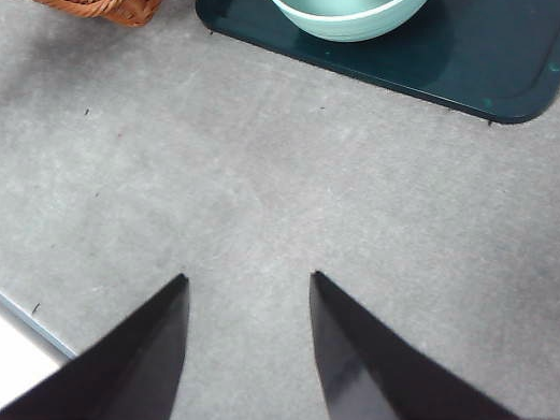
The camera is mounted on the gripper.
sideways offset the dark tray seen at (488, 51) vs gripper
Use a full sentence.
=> The side-to-side move that centers the gripper on the dark tray is 5.9 inches to the right.
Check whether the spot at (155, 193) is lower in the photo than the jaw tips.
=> No.
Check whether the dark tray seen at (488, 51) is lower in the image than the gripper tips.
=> No.
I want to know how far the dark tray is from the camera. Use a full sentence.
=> The photo places the dark tray at a depth of 11.9 inches.
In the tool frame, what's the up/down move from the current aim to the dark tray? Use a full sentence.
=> The gripper's vertical error to the dark tray, expressed in its own frame, is 1.3 inches up.
